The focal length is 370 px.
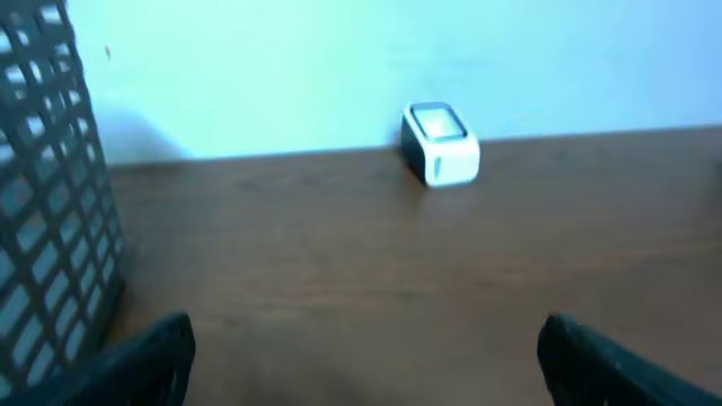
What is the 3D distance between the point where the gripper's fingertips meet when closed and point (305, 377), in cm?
21.0

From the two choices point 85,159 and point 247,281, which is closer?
point 85,159

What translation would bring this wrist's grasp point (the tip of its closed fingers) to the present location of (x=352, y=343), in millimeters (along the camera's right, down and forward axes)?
(-8, 82, 207)

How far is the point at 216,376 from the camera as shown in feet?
0.894

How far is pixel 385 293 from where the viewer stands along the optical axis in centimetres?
35.1

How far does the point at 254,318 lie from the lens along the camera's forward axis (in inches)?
12.56

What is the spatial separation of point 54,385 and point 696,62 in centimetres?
94.0

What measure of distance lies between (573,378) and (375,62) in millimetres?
535

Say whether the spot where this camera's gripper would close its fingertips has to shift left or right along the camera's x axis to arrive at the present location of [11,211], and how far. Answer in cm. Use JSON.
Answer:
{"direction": "left", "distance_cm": 17.6}

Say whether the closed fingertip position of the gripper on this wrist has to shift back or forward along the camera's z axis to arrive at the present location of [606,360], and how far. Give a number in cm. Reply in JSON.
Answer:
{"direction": "back", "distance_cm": 2.5}

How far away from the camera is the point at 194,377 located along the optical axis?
27.1 cm

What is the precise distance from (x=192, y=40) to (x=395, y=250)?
390 millimetres

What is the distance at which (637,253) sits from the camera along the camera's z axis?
41.5 cm

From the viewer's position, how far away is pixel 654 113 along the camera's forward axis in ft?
2.318

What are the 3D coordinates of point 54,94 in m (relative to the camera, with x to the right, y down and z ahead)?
(-0.194, -0.069, 0.227)

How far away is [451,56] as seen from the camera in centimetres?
57.2

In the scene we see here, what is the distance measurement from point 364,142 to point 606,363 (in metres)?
0.566

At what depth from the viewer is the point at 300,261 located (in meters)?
0.385

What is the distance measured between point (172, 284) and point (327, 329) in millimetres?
160

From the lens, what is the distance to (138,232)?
1.361 ft

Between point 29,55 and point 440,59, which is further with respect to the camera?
point 440,59

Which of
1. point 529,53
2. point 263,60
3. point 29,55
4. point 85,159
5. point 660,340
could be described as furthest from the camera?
point 529,53

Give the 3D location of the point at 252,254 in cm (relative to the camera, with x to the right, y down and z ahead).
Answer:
(-11.9, 5.4, 39.1)

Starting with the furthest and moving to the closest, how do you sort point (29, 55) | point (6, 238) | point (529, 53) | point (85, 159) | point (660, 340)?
point (529, 53) > point (660, 340) > point (85, 159) > point (29, 55) > point (6, 238)

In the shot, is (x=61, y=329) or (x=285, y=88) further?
(x=285, y=88)

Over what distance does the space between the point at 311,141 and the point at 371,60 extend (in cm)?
15.7

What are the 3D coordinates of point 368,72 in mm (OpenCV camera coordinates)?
(7, -200, 558)
